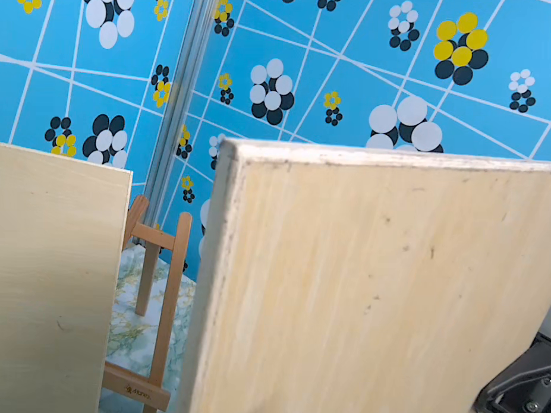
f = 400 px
depth to the board near (358,320): 14.5 cm
depth at the spot at (222,135): 88.8 cm
larger camera distance the spot at (246,385) or the spot at (468,5): the spot at (468,5)
distance between the board near (358,320) and the spot at (222,409): 5.7 cm
distance between the spot at (222,135) and the spot at (468,5): 47.8 cm
viewer distance to the spot at (222,409): 11.3 cm
